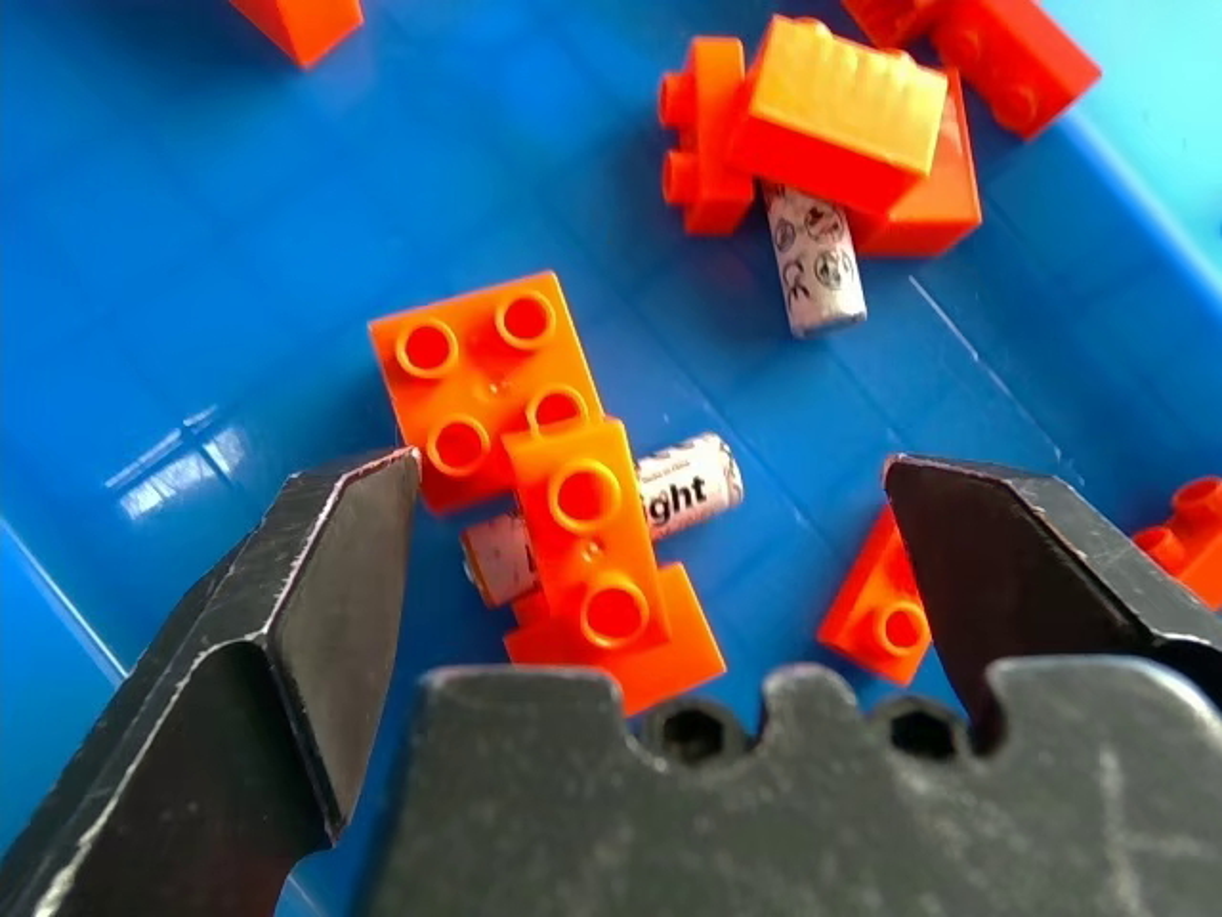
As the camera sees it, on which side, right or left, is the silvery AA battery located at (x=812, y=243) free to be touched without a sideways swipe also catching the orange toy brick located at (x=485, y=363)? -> right
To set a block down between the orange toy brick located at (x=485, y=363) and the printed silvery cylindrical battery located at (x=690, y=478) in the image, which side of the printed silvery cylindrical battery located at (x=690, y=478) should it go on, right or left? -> left
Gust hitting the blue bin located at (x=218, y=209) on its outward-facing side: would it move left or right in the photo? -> right
